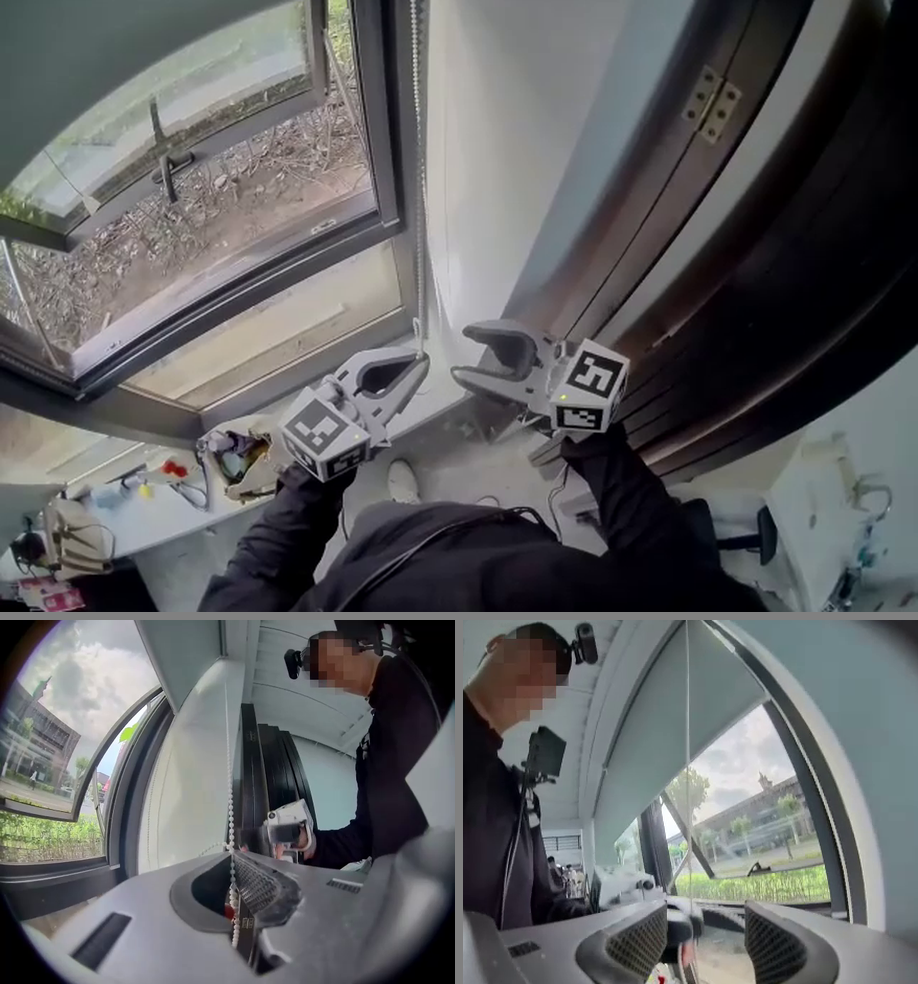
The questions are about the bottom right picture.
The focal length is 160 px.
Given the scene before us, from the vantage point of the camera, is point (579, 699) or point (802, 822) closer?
point (802, 822)

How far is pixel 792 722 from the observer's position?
0.305m

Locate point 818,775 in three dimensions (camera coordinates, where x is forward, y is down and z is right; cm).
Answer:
(25.7, -6.1, 24.7)

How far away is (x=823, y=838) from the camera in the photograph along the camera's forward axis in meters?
0.251

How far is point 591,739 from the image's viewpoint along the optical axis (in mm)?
1669

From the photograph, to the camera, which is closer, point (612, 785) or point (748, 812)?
point (748, 812)

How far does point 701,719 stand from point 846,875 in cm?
62.1

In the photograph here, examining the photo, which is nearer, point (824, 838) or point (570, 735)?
point (824, 838)

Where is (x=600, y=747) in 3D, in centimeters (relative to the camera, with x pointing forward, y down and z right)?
(169.7, -64.6, -102.7)

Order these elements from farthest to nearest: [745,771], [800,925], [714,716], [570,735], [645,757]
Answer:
[570,735] > [645,757] > [745,771] > [714,716] > [800,925]

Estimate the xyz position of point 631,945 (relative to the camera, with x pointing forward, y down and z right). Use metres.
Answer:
(0.058, 0.070, -0.032)

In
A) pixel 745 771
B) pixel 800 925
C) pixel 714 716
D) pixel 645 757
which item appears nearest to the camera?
pixel 800 925

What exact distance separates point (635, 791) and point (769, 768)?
81.4cm

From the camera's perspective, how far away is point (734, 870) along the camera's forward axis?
801 millimetres

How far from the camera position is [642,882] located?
210 millimetres

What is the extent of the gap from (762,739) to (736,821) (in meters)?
0.414

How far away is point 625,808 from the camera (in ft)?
3.920

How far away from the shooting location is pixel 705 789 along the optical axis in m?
0.834

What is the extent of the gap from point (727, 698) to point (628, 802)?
0.927 m

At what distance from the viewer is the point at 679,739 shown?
65.8cm

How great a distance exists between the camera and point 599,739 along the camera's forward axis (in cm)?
162.5

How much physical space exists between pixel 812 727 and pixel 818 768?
9.1 cm

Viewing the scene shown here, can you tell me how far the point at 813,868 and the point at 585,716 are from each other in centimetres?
236.0
